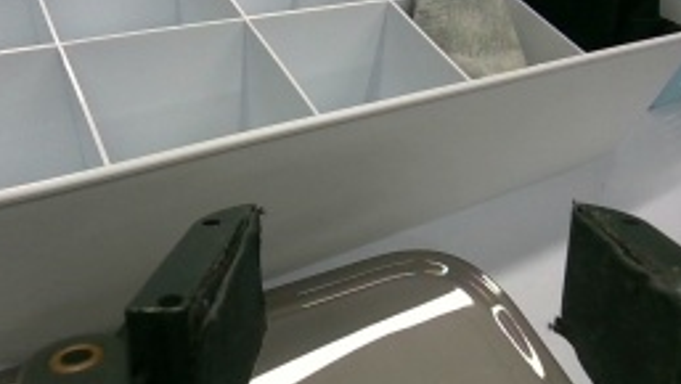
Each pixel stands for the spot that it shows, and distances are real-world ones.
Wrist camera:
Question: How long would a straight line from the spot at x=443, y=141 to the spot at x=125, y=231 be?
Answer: They're about 9.6 cm apart.

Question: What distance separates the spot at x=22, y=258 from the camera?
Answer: Somewhere near 13.0 cm.

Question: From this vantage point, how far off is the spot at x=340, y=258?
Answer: Roughly 21.0 cm.

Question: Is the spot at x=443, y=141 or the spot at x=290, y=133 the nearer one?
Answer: I'd say the spot at x=290, y=133.

